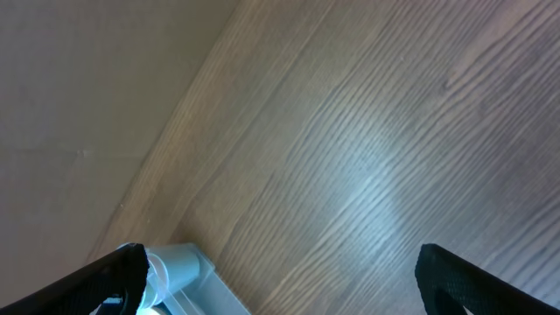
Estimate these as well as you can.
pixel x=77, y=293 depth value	6.5 centimetres
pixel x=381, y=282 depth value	37.7 centimetres
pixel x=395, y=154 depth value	38.2 centimetres
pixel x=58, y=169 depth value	46.6 centimetres
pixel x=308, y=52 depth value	44.8 centimetres
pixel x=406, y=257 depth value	36.7 centimetres
